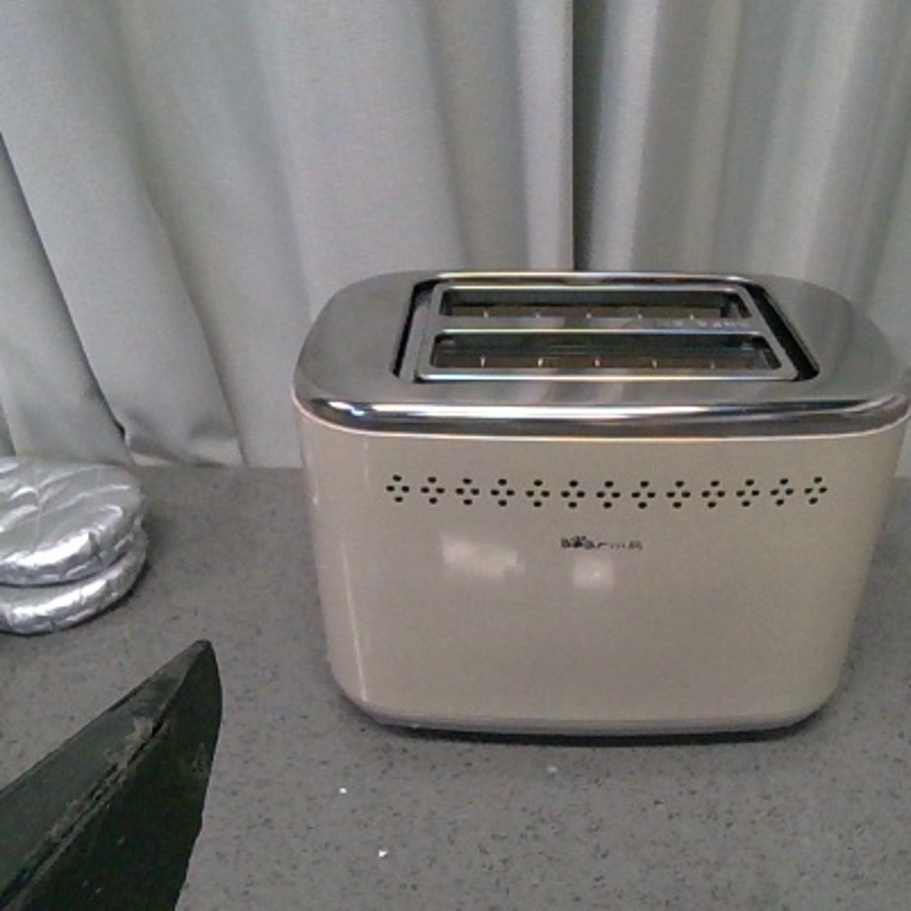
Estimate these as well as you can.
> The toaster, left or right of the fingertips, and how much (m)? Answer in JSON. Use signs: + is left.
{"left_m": -0.028}
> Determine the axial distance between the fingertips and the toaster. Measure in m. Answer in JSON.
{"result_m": 0.215}
